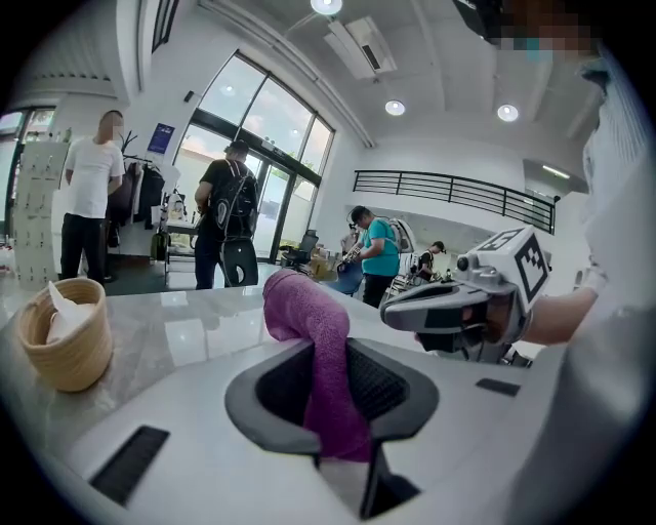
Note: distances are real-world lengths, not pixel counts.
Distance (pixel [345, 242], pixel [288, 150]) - 9.8 feet
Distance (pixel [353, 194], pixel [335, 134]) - 6.9 feet
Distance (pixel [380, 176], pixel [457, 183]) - 7.9 feet
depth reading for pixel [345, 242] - 15.1 feet
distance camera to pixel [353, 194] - 17.0 feet
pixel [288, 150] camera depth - 11.1 feet
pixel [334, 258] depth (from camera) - 16.8 feet
